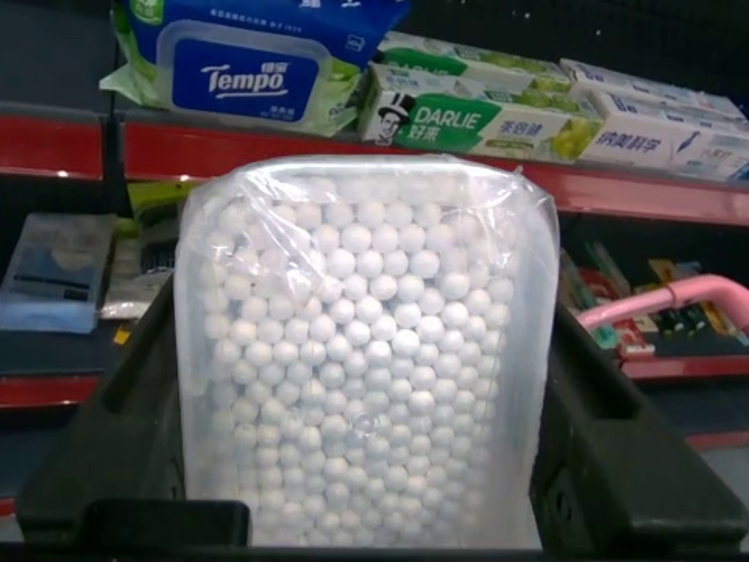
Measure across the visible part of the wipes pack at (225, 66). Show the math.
True size ≈ 16.1 cm
Edge pixels: (131, 66), (364, 66)
Size in the image = 364 - 131 = 233 px
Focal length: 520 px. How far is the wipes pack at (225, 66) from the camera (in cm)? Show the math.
Distance from the camera = focal length * true size / size in the image = 520 * 16.1 / 233 = 35.9 cm
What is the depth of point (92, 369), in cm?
69.8
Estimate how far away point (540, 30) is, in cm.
70.8
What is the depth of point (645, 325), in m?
0.99
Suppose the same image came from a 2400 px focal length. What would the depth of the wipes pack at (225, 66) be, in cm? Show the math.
Distance from the camera = focal length * true size / size in the image = 2400 * 16.1 / 233 = 165.8 cm
